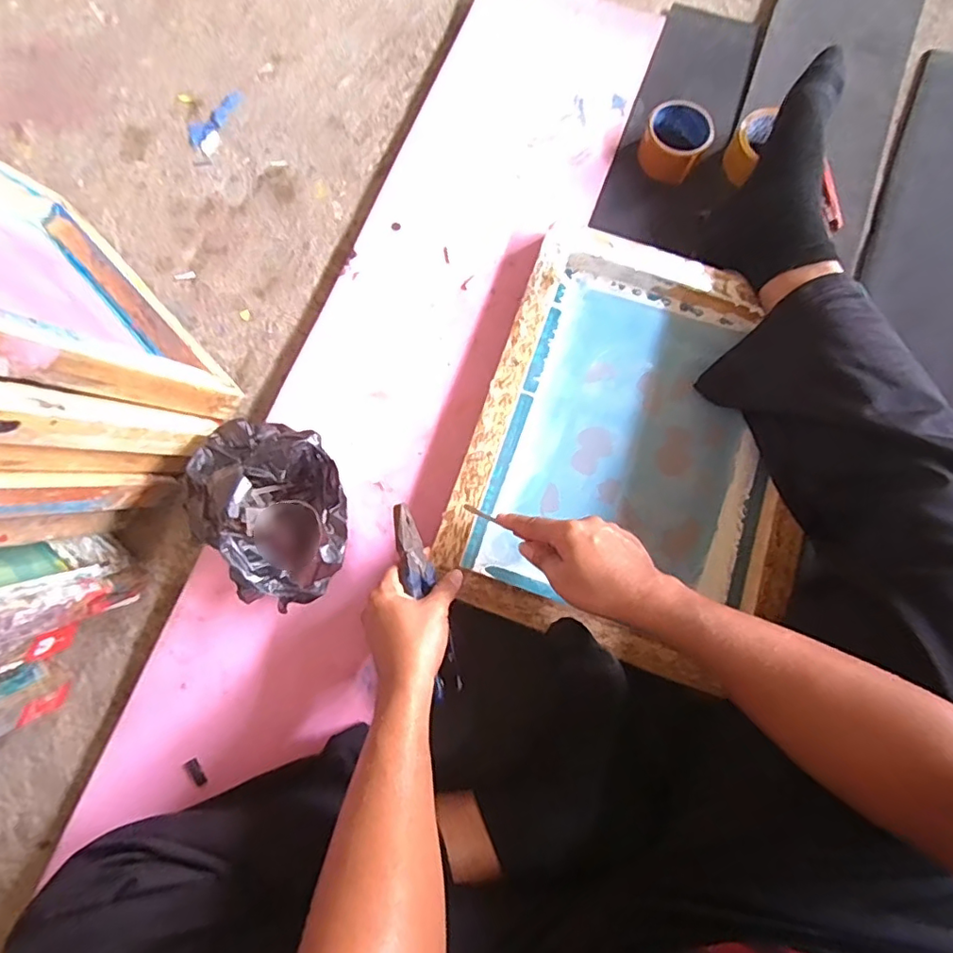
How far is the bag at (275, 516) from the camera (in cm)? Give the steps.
Edges: (281, 424), (281, 613)
True size ≈ 19.3 cm
Apparent size = 613 - 424 = 189 px
Focal length ≈ 550 px
Depth = focal length × true size / apparent size = 550 × 19.3 / 189 = 56.2 cm
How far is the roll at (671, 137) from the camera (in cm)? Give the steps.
Edges: (676, 100), (676, 185)
True size ≈ 11.3 cm
Apparent size = 185 - 100 = 85 px
Depth = focal length × true size / apparent size = 550 × 11.3 / 85 = 73.1 cm
